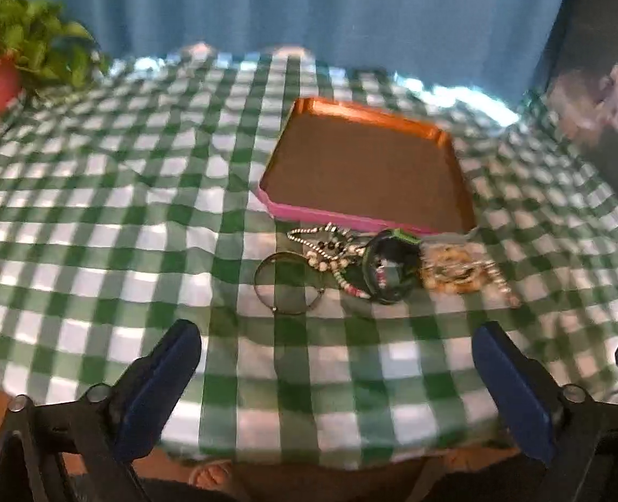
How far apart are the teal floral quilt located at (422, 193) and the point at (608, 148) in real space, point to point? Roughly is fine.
Not found
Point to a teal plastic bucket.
No teal plastic bucket visible
